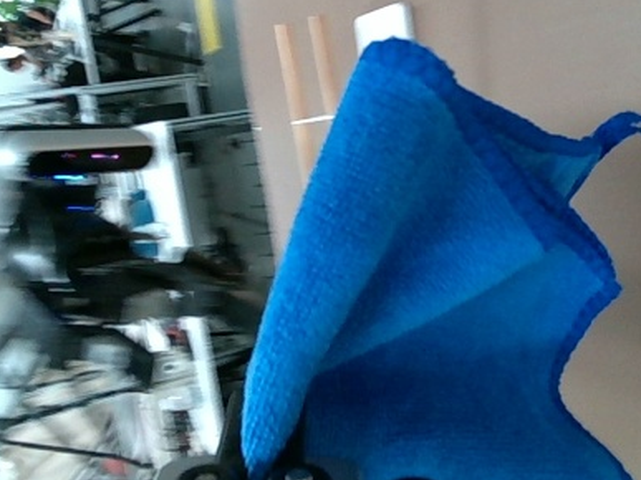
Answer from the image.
foreground pick, pixel 15,177 vs pixel 355,396: Pixel 355,396
farther from viewpoint pixel 32,214 vs pixel 519,469: Pixel 32,214
pixel 499,300 or pixel 307,27 nearer camera: Pixel 499,300
estimated depth of pixel 461,272: 15.6 cm
d(pixel 32,214, pixel 499,300): 29.6 cm
pixel 519,469 / pixel 307,27 distance: 93.6 cm
